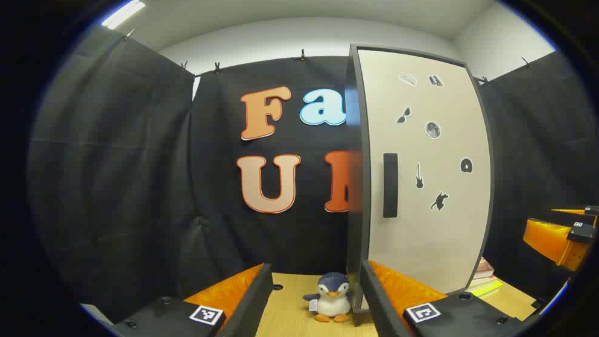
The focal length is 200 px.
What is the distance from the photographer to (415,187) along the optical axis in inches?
14.92

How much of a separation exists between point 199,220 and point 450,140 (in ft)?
3.772

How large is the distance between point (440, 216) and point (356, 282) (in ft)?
0.983

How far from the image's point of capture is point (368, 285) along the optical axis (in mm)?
112

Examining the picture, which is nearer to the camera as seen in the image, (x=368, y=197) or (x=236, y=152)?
(x=368, y=197)

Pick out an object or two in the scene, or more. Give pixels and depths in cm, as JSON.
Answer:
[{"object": "small penguin plush", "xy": [332, 305], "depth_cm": 48.5}]

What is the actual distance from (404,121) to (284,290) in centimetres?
89.0

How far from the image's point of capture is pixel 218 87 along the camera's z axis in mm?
1054

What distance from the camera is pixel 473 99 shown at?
14.13 inches

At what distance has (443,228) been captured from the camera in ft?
1.178

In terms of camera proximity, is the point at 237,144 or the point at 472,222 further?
the point at 237,144

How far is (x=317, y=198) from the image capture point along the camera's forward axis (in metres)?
0.898

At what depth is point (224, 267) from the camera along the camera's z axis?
943 mm

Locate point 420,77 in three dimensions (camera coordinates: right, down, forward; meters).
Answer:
(0.307, -0.281, 0.386)

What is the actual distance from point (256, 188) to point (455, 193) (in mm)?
855

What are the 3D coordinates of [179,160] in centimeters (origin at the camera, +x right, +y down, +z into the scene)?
(-63.1, -5.8, 88.1)

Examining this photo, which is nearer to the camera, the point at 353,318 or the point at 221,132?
the point at 353,318

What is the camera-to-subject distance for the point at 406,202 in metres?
0.381
